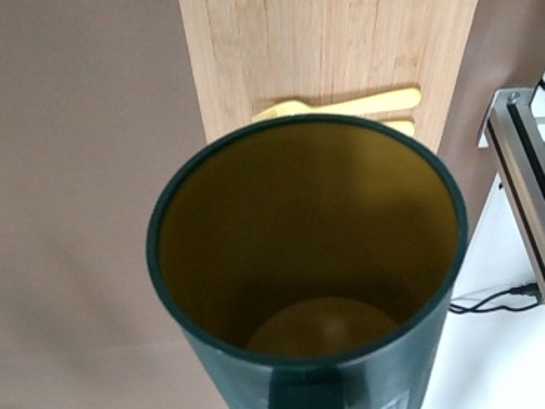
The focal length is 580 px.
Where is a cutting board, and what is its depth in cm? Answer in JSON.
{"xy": [298, 39], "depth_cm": 47.4}
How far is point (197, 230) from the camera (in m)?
0.174
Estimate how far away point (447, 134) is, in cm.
61.4
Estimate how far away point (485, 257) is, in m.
0.849
